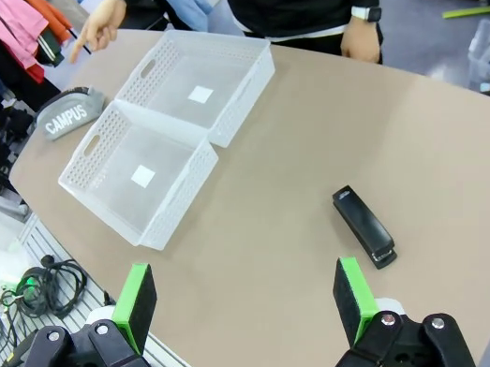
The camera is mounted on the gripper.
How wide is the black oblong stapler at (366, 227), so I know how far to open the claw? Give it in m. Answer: 0.034 m
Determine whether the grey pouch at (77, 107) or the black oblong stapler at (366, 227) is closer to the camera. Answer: the black oblong stapler
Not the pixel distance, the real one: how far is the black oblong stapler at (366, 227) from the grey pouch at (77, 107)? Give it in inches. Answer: 28.7 in
